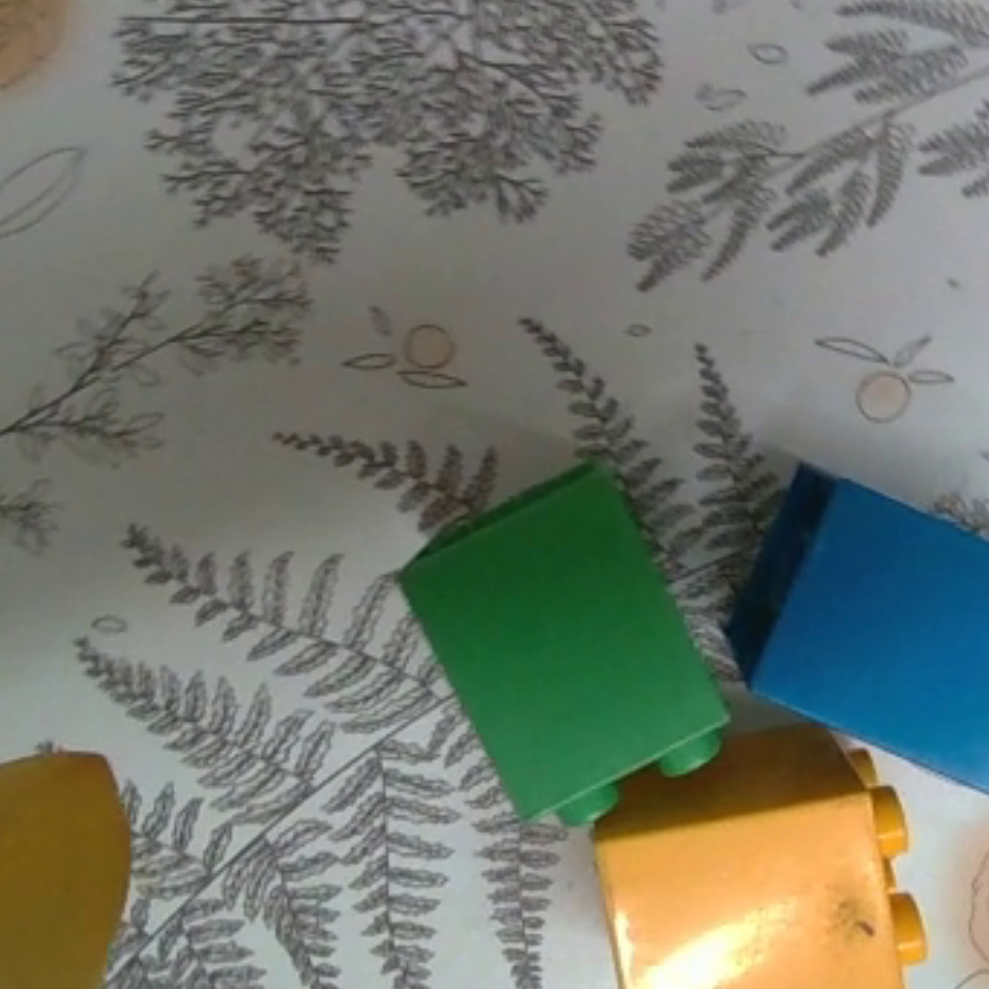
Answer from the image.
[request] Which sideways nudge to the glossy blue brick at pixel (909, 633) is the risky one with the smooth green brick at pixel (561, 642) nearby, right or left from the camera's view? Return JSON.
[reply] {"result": "left"}
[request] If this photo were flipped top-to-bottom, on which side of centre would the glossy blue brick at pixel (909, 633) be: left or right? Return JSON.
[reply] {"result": "right"}
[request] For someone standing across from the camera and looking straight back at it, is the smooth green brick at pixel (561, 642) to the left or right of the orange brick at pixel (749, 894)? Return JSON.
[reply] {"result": "right"}
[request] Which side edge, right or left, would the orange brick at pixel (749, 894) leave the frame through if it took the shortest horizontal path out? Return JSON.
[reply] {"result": "right"}
